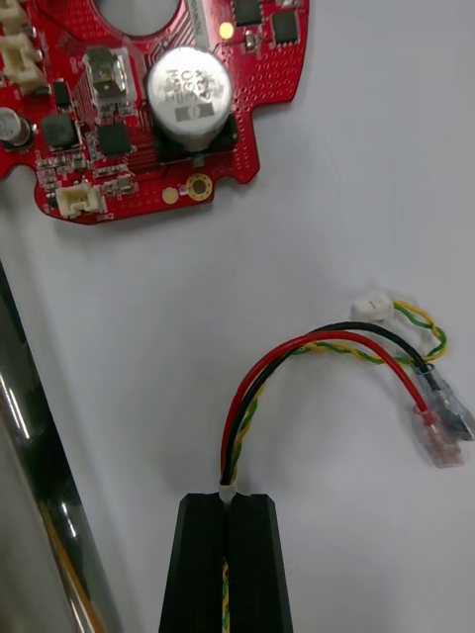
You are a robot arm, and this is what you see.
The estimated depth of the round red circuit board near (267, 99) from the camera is 3.4 inches.
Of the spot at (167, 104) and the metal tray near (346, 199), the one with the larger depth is the metal tray near (346, 199).
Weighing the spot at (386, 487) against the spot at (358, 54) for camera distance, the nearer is the spot at (358, 54).
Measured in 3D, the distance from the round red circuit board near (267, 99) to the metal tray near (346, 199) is 1.2 inches.
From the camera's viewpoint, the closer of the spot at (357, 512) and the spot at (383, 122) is the spot at (383, 122).
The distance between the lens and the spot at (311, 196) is 3.7 inches.
